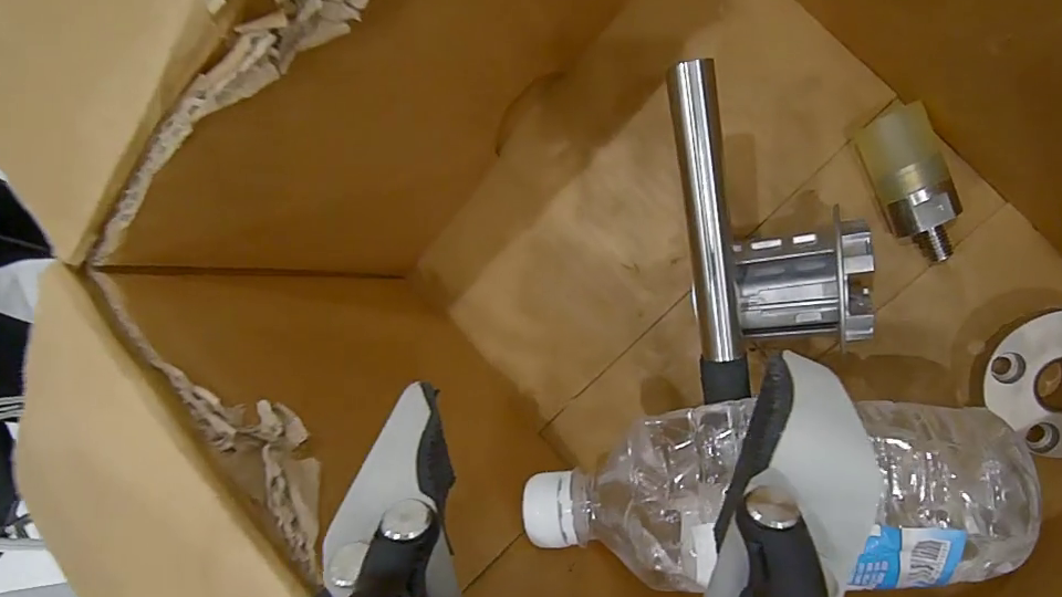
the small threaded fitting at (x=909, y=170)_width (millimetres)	28
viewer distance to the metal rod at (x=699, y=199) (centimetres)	19.2
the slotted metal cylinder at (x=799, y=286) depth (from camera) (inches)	7.8
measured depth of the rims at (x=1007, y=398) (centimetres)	19.7
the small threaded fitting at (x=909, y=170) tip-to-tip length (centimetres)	6.4
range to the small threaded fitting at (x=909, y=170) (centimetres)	19.8
